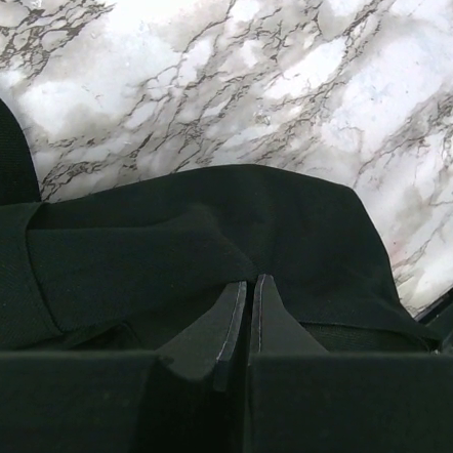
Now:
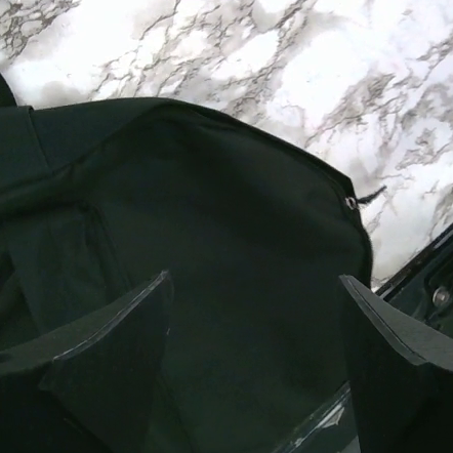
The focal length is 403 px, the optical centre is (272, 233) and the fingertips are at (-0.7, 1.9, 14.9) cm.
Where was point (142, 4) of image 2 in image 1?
[189, 8]
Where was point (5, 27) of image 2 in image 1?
[23, 39]
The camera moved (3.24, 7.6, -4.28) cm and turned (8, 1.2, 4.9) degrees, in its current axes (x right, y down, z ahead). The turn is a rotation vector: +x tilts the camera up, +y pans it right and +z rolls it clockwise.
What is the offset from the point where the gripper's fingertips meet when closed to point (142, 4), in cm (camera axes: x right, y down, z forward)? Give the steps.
In image 1: (189, 8)
Lens distortion: small
Without the rotation = (189, 8) rotated by (-8, -1.2, -4.9) degrees = (170, 84)
Parallax in y = 84 - 4 = 80 px
Pixels from centre = 84 - 233 = -149 px
Depth = (focal length · move down - pixels from centre · move ahead) / parallax = (403 · 7.6 - (-149) · (-4.28)) / 80 = (3062.8 - 637.72) / 80 = 2425.08 / 80 = 30.3 cm
Right of the camera ≈ -9.8 cm
Down from the camera ≈ -17.5 cm
From the fingertips = (right, down, depth) - fingertips = (-9.8, -17.5, 30.3) - (-0.7, 1.9, 14.9) = (-9.1, -19.4, 15.4) cm
Between the fingers? no
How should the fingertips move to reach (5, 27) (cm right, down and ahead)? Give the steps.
In image 1: (23, 39)
Lens distortion: small
Without the rotation = (23, 39) rotated by (-8, -1.2, -4.9) degrees = (12, 123)
Parallax in y = 123 - 27 = 96 px
Pixels from centre = 123 - 233 = -110 px
Depth = (focal length · move down - pixels from centre · move ahead) / parallax = (403 · 7.6 - (-110) · (-4.28)) / 96 = (3062.8 - 470.8) / 96 = 2592 / 96 = 27.0 cm
Right of the camera ≈ -18.1 cm
Down from the camera ≈ -14.0 cm
From the fingertips = (right, down, depth) - fingertips = (-18.1, -14.0, 27.0) - (-0.7, 1.9, 14.9) = (-17.4, -15.9, 12.1) cm
Between the fingers? no
